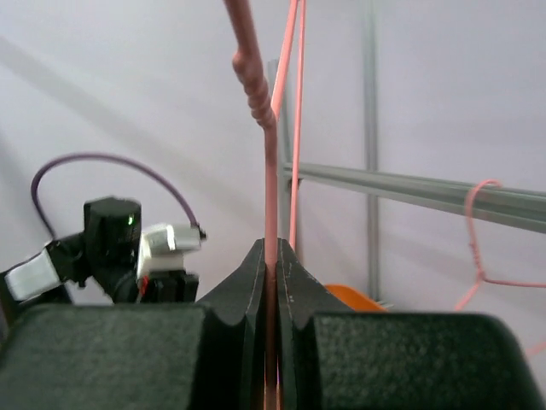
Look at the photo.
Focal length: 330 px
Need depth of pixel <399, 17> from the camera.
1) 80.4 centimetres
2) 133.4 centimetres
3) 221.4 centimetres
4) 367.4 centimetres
1
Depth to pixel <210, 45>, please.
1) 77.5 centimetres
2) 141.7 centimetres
1
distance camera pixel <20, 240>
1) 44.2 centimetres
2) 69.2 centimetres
2
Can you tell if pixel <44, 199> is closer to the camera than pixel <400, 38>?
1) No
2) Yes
2
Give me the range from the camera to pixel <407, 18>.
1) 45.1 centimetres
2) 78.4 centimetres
2
